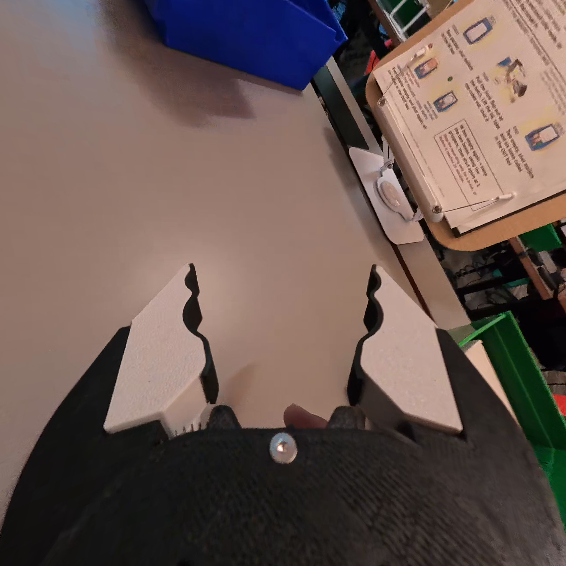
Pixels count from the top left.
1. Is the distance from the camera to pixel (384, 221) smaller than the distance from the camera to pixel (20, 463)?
nope
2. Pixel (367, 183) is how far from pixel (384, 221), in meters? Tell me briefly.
approx 0.087 m
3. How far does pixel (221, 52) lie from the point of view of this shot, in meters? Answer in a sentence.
It's roughly 0.336 m from the lens.
